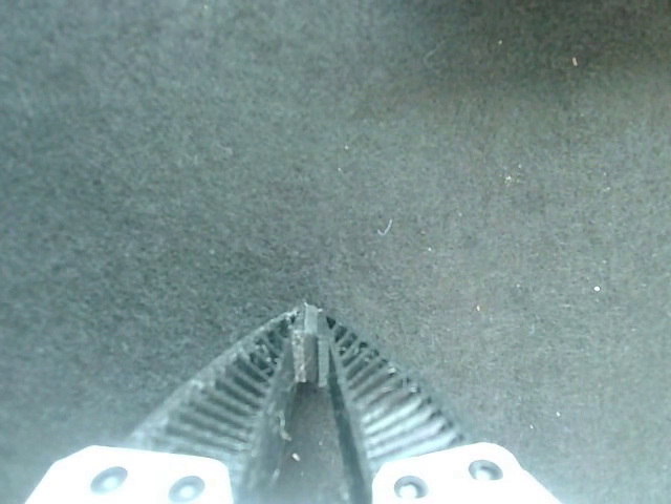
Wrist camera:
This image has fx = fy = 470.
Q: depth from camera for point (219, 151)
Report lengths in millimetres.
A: 132 millimetres
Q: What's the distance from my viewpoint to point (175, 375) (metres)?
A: 0.127 metres
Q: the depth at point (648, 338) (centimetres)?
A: 15.0 centimetres
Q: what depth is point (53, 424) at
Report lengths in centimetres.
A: 12.3 centimetres
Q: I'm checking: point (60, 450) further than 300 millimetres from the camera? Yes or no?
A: No
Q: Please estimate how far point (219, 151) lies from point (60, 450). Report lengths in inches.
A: 3.5 inches
